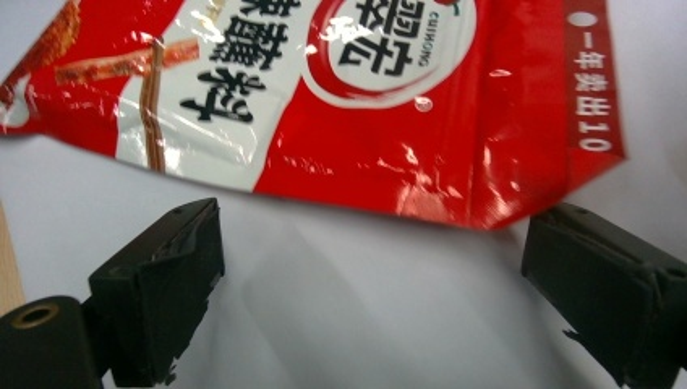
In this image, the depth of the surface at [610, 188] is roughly 4.3 inches.
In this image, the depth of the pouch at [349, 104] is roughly 5.0 inches.
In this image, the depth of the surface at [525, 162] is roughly 3.7 inches.
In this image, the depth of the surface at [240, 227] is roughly 4.7 inches.
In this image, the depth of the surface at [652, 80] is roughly 4.9 inches.
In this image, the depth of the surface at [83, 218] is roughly 4.9 inches.
